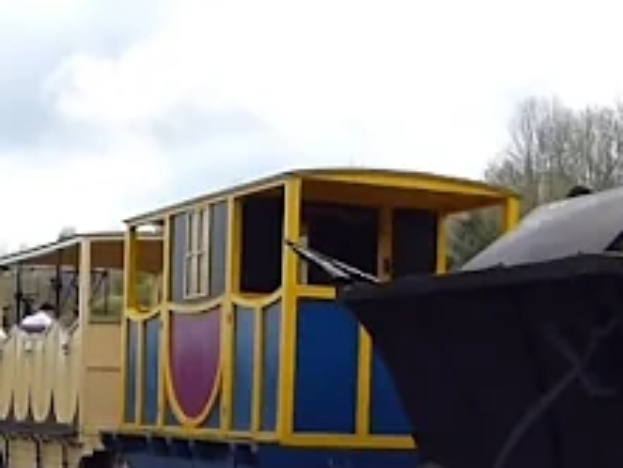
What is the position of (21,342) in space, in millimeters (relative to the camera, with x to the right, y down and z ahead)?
(-3513, 1308, 19399)

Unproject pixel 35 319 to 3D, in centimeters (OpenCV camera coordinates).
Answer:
(-327, 101, 1900)

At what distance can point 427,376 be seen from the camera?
10287 millimetres

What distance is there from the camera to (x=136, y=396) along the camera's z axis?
15.2 meters

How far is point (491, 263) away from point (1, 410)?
37.2ft

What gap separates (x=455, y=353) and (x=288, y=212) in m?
2.73

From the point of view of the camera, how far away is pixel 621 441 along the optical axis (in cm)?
887

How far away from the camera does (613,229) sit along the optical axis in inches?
370

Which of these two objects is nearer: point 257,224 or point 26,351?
point 257,224

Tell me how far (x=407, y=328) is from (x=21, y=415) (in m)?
9.88

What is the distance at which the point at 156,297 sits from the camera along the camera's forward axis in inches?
619

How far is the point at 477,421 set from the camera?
9896 millimetres

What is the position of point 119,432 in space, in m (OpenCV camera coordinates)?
(-1.86, 1.93, 15.59)

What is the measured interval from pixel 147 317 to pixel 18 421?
15.9ft

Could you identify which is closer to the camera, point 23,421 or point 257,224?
point 257,224

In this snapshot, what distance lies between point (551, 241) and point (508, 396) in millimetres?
1035

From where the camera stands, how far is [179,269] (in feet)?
46.7

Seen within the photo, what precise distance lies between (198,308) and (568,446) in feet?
16.6

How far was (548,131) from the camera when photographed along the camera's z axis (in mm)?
49631

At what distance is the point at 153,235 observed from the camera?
16089 millimetres

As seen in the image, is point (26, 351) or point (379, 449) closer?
point (379, 449)
